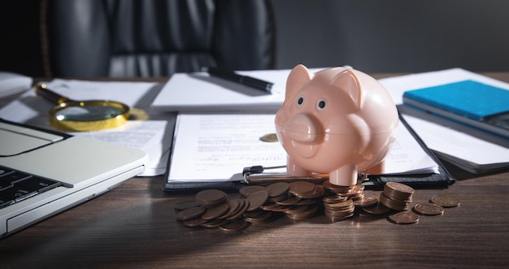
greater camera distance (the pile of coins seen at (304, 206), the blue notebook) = The blue notebook.
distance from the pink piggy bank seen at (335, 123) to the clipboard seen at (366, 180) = 8.1 cm.
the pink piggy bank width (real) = 8.8 cm.
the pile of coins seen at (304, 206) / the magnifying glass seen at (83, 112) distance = 30.8 cm.
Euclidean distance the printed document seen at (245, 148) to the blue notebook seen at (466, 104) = 23.6 cm.
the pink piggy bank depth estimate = 63.3 cm.
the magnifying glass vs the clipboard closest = The clipboard.
